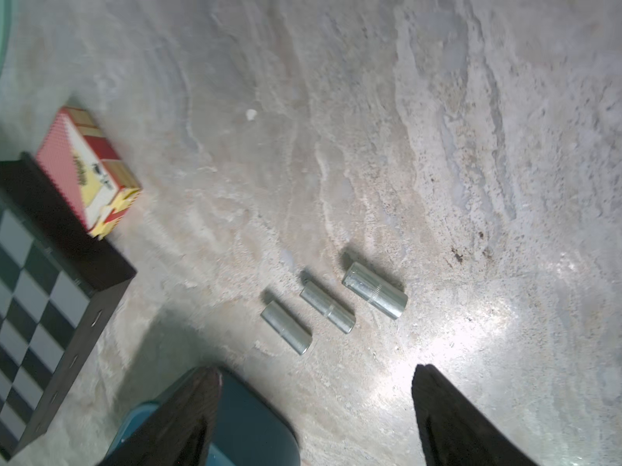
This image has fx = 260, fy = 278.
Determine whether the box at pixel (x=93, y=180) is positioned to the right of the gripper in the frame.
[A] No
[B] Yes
[A] No
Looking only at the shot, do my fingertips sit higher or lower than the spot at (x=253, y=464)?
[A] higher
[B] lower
[A] higher
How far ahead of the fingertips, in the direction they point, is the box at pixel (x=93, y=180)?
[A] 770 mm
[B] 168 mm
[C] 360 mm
[B] 168 mm
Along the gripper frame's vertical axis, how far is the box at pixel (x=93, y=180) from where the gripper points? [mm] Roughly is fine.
Up 19 mm.
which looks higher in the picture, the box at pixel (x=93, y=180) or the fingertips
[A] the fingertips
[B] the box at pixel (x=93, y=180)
[B] the box at pixel (x=93, y=180)
